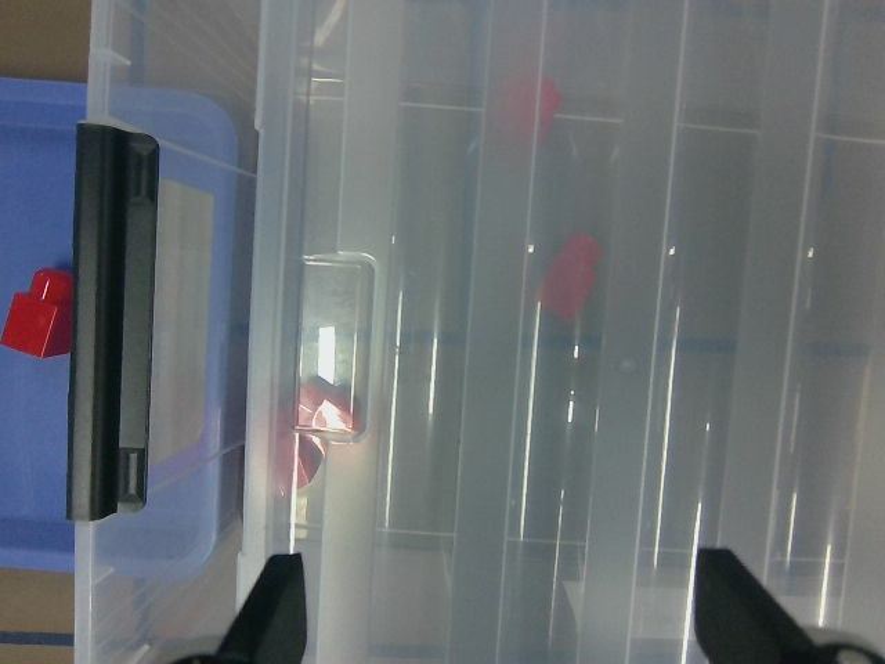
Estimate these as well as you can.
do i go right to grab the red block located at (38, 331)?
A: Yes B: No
B
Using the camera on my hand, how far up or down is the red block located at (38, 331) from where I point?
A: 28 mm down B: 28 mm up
B
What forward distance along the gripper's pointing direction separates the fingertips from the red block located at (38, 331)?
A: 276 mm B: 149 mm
A
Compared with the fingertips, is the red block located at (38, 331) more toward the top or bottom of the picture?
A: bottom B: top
B
